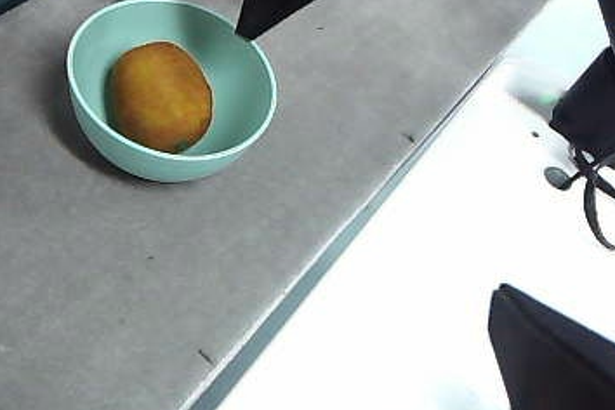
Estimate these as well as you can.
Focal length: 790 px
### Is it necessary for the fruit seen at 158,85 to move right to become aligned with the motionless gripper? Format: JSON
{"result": true}

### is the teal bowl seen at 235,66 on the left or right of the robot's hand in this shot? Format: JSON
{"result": "right"}

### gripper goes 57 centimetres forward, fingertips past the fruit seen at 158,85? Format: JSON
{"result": true}

